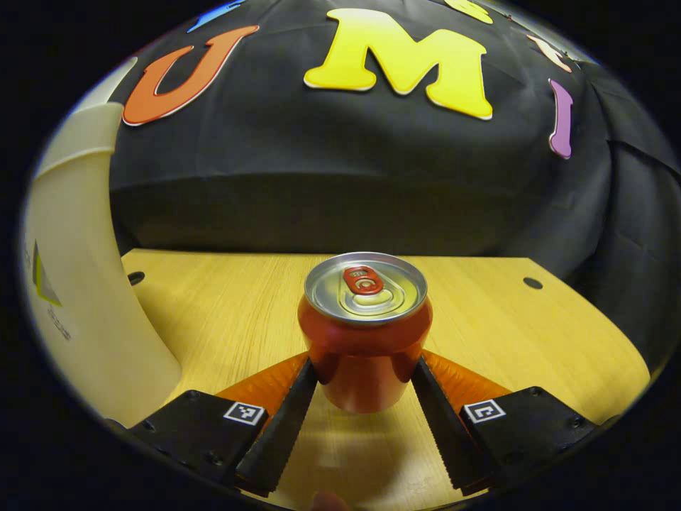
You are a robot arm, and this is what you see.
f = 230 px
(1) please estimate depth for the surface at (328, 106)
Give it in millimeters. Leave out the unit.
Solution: 278
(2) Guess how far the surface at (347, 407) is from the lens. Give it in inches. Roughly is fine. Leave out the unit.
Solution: 5
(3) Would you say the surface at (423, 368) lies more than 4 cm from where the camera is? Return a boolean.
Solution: true
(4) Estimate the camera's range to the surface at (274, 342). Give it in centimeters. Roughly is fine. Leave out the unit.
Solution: 24
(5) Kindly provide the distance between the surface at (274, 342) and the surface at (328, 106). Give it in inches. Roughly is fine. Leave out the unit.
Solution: 15
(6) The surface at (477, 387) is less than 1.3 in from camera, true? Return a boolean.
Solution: false
